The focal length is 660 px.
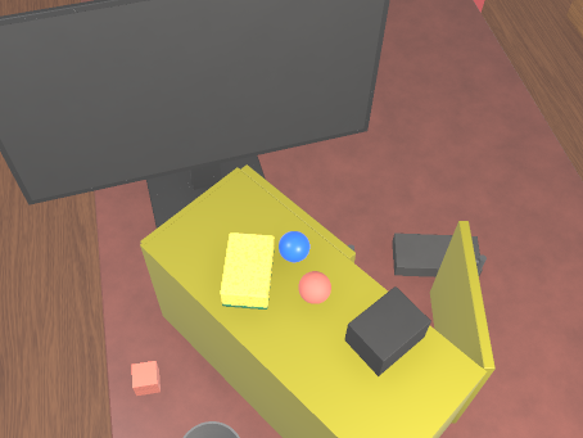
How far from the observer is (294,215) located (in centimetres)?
96.0

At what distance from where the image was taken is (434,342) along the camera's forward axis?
2.811ft

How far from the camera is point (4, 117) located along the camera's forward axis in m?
0.961

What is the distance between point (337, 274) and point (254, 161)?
44.7cm

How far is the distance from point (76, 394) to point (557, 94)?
2063mm

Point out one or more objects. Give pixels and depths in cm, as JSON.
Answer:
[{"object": "block", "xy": [145, 378], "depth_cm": 102.1}, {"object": "monitor", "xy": [179, 78], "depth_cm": 99.8}, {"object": "ball", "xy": [315, 287], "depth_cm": 85.1}]

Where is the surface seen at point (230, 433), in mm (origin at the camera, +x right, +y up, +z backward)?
(-83, -292, -918)

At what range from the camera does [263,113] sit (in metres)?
1.117

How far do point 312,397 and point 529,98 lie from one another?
2.958ft

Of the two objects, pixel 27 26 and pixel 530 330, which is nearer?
pixel 27 26

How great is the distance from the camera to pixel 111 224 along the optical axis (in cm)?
121.7

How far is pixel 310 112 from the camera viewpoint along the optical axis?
1.149 m

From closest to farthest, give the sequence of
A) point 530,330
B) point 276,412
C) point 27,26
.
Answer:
point 27,26 < point 276,412 < point 530,330

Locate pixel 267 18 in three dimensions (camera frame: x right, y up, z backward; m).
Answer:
(-0.035, 0.291, -0.952)

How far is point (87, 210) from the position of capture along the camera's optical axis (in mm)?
2270

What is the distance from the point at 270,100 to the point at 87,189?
353mm

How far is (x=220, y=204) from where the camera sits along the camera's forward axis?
0.968 m

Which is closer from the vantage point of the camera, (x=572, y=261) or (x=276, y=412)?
(x=276, y=412)
